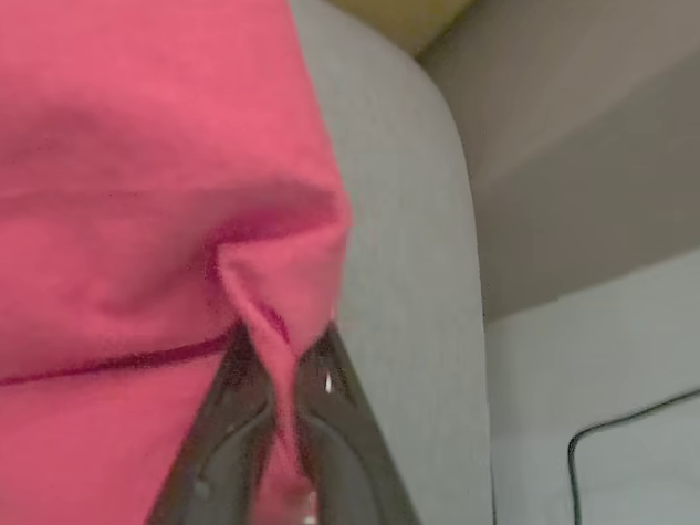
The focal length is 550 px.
From the camera's point of view, how much farther is point <650, 49> than point <448, 497>?
Compared with point <448, 497>, point <650, 49> is farther from the lens by 6.2 cm.
Distance, point <440, 433> to point <448, 497>?
The distance separating point <440, 433> and point <448, 497> is roughly 3.6 cm.
Find the distance between point <414, 275> and the camera.
Point <414, 275> has a depth from the camera of 37.2 cm.
Report the depth value at point <626, 28>.
The depth of point <626, 28> is 39.3 cm.
Give an estimate of the distance between point <650, 49> and point <439, 441>.
The actual distance between point <650, 49> and point <439, 441> is close to 28.3 cm.
please estimate depth for point <440, 433>
From the lens, point <440, 433> is about 33.2 cm away.
what is distance of point <439, 441> to the camera
In this image, the depth of point <439, 441> is roughly 32.9 cm.
